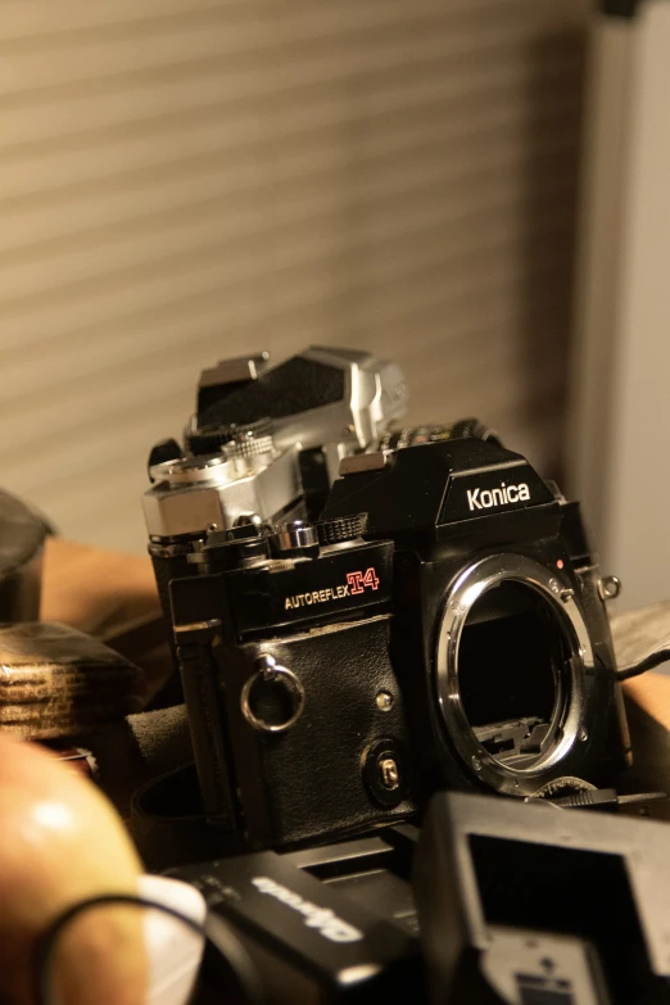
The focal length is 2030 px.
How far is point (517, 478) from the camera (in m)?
0.466
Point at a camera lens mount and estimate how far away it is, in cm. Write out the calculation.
Location: (565, 677)
Edges: (511, 553), (516, 795)
Apparent span = √((516 − 511)² + (795 − 553)²) = 242 px
True span ≈ 5.5 cm
Distance from the camera = focal length × true span / apparent span = 2030 × 5.5 / 242 = 46.1 cm
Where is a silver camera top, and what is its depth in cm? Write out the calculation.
Location: (270, 437)
Edges: (144, 511), (395, 365)
Apparent span = √((395 − 144)² + (511 − 365)²) = 290 px
True span ≈ 7.5 cm
Distance from the camera = focal length × true span / apparent span = 2030 × 7.5 / 290 = 52.5 cm
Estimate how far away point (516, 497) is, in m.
0.465
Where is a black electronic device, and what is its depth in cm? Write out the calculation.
Location: (380, 624)
Edges: (153, 539), (623, 716)
Apparent span = √((623 − 153)² + (716 − 539)²) = 502 px
True span ≈ 11.2 cm
Distance from the camera = focal length × true span / apparent span = 2030 × 11.2 / 502 = 45.3 cm
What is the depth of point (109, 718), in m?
0.502
